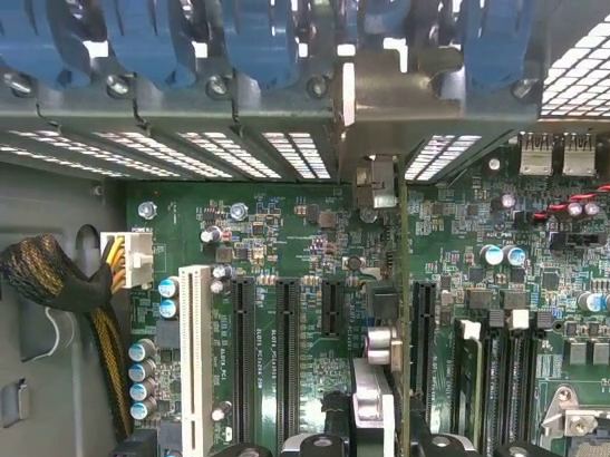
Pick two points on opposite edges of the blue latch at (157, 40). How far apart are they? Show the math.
True size ≈ 1.3 cm
Endpoints: (113, 49), (188, 34)
Size in pixels = √((188 − 113)² + (49 − 34)²) = 76 px
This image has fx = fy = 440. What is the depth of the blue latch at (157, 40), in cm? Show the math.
Distance = focal length × true size / size in pixels = 440 × 1.3 / 76 = 7.5 cm
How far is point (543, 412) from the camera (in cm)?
20.3
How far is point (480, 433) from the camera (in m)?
0.202
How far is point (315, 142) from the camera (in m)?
0.114
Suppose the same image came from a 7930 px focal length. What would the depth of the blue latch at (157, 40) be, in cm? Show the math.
Distance = focal length × true size / size in pixels = 7930 × 1.3 / 76 = 135.6 cm
